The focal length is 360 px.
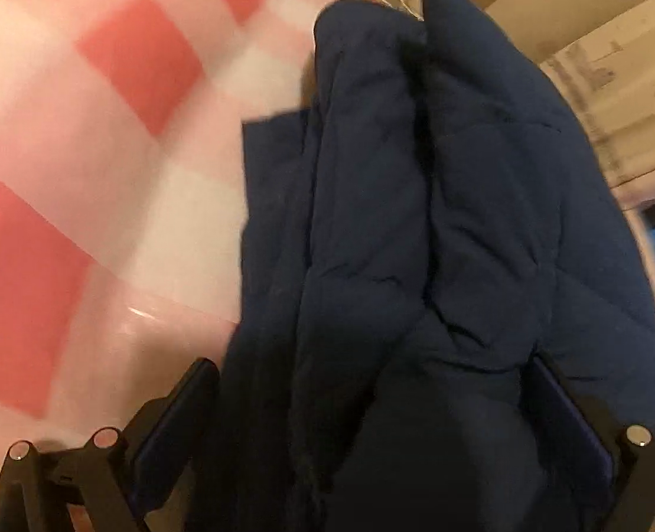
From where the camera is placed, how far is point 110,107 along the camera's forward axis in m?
0.09

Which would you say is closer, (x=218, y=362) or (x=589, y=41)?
(x=218, y=362)

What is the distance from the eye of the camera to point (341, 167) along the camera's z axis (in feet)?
0.39

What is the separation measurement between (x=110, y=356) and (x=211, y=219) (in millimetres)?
59

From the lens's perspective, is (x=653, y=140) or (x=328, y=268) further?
(x=653, y=140)

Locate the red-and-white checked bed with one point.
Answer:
(48,136)

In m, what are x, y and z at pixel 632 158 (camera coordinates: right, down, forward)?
(0.647, -0.232, 0.556)

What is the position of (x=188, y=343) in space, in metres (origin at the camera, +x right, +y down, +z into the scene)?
(-0.043, 0.023, 0.104)

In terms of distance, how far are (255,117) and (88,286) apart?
10.8 cm

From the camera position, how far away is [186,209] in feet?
0.38

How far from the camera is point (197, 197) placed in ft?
0.39

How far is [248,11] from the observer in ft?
0.53

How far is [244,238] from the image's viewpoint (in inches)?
5.18

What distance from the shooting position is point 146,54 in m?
0.10

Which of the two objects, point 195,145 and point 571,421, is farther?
point 195,145

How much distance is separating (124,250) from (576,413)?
12.7cm

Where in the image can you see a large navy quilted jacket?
[432,237]

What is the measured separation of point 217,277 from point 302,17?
0.700ft

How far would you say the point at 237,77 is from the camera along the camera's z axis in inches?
5.97
